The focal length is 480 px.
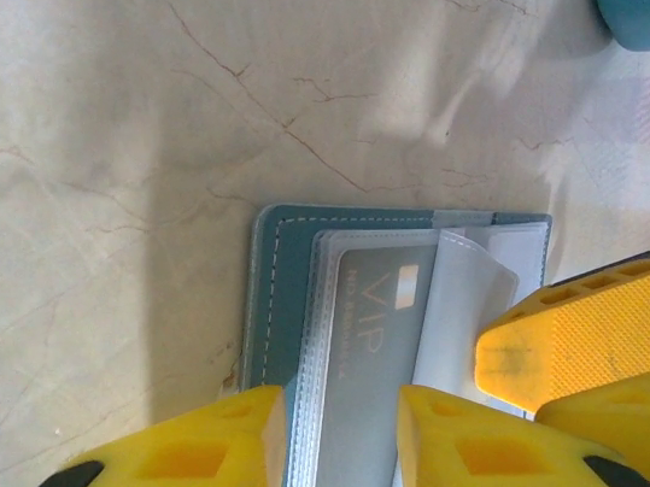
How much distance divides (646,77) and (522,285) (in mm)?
239

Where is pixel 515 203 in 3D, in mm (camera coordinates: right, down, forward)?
(76, -16, 186)

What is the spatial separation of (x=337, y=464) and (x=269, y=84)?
0.09 m

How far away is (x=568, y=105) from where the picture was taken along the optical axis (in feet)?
0.70

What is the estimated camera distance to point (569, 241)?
0.807 ft

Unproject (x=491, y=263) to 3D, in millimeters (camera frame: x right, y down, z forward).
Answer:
(56, 7, 157)

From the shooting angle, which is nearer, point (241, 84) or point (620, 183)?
point (241, 84)

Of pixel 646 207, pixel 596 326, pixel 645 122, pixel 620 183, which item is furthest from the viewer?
pixel 646 207

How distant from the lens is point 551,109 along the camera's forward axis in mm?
199

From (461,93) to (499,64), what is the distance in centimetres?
2.8

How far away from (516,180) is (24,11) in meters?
0.17

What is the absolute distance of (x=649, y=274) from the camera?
12.1 centimetres

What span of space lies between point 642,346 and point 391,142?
8.4 centimetres

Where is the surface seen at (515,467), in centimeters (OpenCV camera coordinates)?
(2.8, 3.3, 6.9)

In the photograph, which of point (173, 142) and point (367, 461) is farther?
point (367, 461)

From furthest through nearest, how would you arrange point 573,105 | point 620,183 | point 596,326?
1. point 620,183
2. point 573,105
3. point 596,326

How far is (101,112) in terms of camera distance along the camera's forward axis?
71mm

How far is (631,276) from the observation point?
0.12 m

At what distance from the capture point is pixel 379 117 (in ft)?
0.39

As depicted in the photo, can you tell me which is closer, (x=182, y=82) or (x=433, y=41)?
(x=182, y=82)

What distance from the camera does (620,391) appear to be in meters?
0.07

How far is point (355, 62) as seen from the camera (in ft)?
0.35
